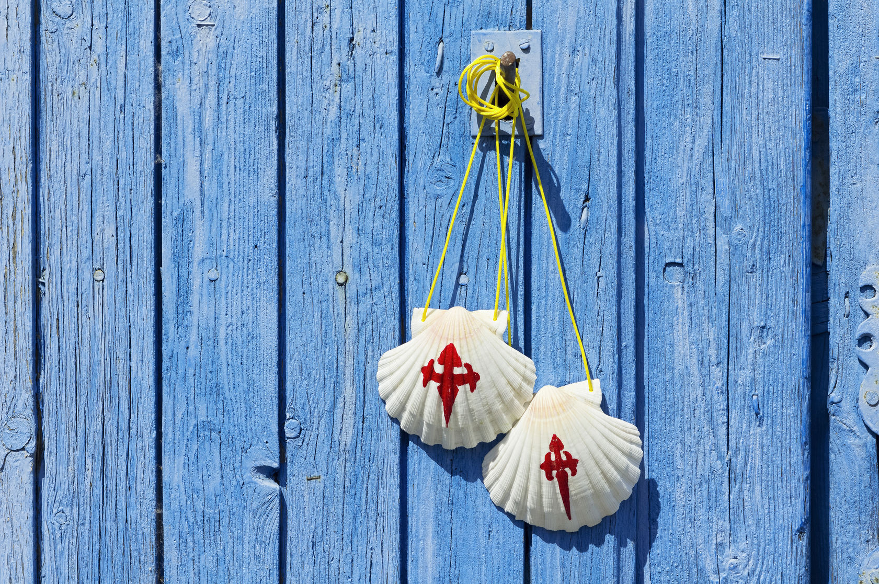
1. What's the range from the camera to the metal mounting plate? Report lengths in inches. No need to be exact.
20 inches
2. need distance the metal mounting plate at (525,74) to the white scallop shell at (575,443)
Report lengths in inches. No need to be exact.
10 inches
3. how far is it the surface at (765,408) to the surface at (79,176)
Report lengths in inches. No need to be exact.
21 inches
4. Estimate the true distance between the surface at (403,144) and the surface at (353,30). Report lengths in inches. No need to be exact.
3 inches
5. In this picture, how far from the camera is the white scallop shell at (575,443)? Report lengths in inches. No need to be exact.
20 inches
6. Can you tell how far the surface at (765,408) is from the camera? Report lengths in inches. No need to be exact.
20 inches
